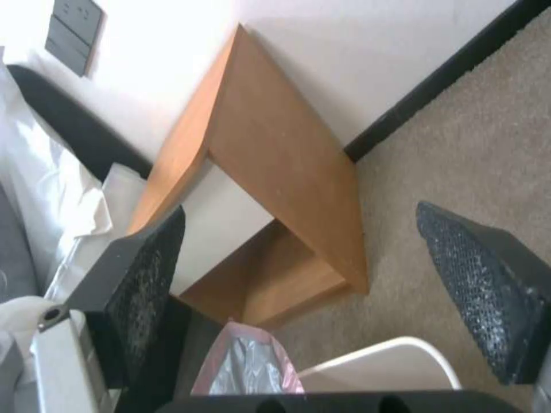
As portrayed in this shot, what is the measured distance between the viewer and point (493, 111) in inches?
23.27

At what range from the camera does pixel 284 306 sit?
743 mm

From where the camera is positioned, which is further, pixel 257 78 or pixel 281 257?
pixel 281 257

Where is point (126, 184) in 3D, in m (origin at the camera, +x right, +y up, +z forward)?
(-0.451, 0.047, 0.837)

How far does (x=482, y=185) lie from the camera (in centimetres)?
55.5

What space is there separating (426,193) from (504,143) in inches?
6.21

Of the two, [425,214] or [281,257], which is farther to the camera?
[281,257]

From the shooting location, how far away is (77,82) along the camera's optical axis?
76.0 cm

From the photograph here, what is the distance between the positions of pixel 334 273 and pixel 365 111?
1.140 ft

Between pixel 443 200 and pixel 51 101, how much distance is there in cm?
103.3

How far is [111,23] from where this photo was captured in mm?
665

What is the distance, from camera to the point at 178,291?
710 mm

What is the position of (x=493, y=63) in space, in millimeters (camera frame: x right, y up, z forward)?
(497, 242, 628)

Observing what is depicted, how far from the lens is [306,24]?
63.7cm

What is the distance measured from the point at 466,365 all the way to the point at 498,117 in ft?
1.283

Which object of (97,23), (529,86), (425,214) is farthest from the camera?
(97,23)

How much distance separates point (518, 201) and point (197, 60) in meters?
0.726

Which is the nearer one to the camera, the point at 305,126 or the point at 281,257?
the point at 305,126

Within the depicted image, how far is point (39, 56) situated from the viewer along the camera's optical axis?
28.46 inches

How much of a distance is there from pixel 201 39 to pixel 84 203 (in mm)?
450

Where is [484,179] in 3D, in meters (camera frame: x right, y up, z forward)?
(0.422, 0.038, 0.557)

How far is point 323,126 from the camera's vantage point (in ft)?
2.540

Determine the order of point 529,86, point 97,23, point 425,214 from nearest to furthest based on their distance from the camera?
point 425,214 → point 529,86 → point 97,23
